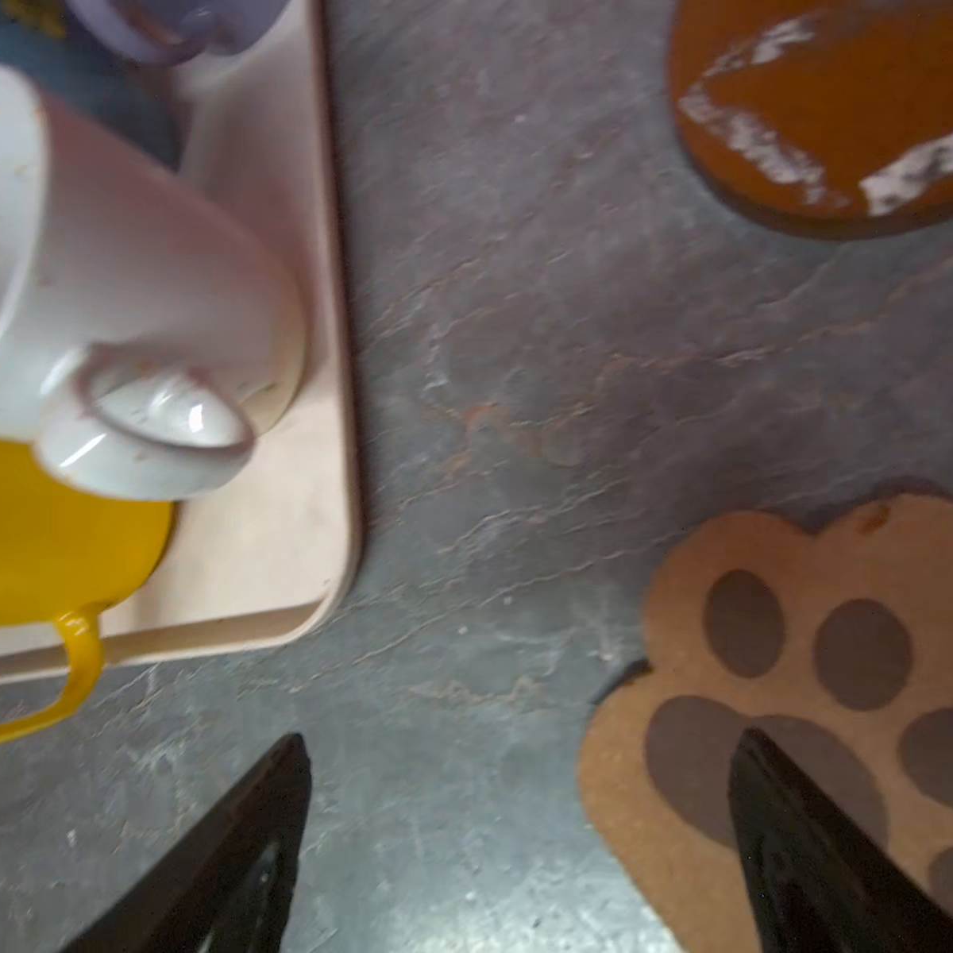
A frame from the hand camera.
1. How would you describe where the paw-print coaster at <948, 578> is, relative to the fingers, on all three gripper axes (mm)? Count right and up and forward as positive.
105, 8, 39
